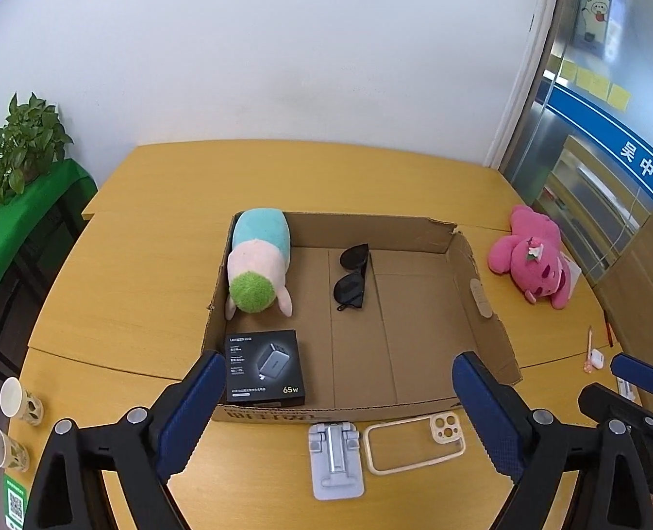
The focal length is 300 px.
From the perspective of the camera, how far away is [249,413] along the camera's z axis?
12.60 inches

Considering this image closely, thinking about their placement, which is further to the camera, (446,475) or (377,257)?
(377,257)

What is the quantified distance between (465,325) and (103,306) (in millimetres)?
653

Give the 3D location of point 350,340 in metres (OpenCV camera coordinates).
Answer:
(0.037, 0.117, 0.448)

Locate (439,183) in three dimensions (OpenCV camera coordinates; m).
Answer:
(0.330, -0.240, 0.810)

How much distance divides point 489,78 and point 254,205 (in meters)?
0.836

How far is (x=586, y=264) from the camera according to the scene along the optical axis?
65.3cm

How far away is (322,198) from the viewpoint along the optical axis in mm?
689

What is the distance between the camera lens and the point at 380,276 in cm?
54.0

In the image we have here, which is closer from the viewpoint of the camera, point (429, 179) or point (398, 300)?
point (398, 300)

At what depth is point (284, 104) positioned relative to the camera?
0.805 meters

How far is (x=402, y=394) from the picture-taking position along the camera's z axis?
1.286 feet

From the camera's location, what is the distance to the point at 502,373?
1.229 ft

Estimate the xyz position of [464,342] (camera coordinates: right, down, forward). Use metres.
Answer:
(0.235, 0.134, 0.458)

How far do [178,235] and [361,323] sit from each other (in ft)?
1.341

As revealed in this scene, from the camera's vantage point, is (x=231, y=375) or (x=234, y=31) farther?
(x=234, y=31)

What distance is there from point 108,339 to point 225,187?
0.450 metres

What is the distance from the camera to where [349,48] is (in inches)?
26.65

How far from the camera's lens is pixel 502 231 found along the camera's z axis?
2.274 ft

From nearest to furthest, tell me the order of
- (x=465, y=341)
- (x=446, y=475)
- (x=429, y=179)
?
(x=446, y=475)
(x=465, y=341)
(x=429, y=179)

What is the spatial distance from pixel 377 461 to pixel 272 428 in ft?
0.480

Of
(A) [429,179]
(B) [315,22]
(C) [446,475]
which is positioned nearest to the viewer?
(C) [446,475]

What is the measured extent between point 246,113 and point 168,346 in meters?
0.726
